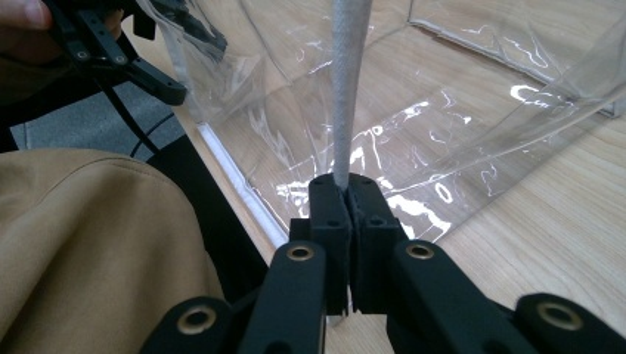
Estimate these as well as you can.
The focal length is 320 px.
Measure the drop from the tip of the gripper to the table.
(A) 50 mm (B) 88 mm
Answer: (B)
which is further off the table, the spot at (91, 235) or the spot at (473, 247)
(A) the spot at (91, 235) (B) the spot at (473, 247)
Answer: (A)
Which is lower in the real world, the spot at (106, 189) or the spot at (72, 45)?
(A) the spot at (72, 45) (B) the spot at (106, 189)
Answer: (B)
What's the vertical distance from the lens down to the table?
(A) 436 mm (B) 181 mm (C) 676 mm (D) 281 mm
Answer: (B)
